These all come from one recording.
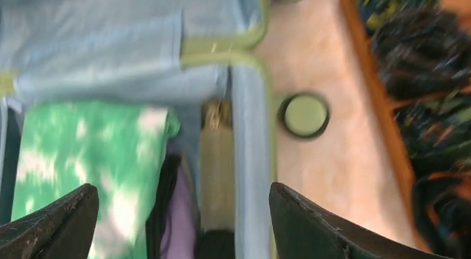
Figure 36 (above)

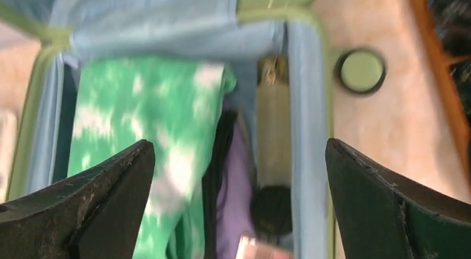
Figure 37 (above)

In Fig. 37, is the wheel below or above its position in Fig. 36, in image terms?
above
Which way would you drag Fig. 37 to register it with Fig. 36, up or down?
down
